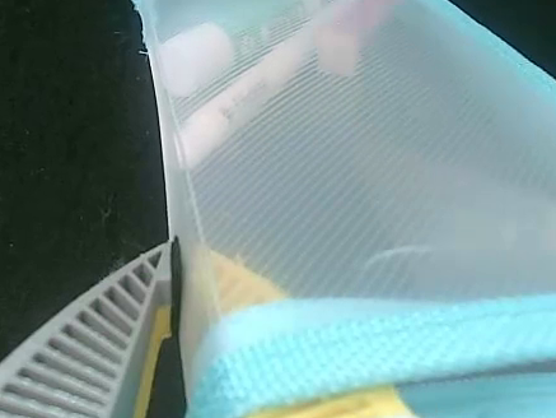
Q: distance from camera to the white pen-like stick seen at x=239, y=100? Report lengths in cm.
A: 23.0cm
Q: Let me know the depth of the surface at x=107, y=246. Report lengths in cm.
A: 24.8cm
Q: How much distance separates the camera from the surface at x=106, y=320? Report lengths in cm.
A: 10.8cm
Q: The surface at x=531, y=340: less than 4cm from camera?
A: no
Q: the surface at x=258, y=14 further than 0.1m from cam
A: yes
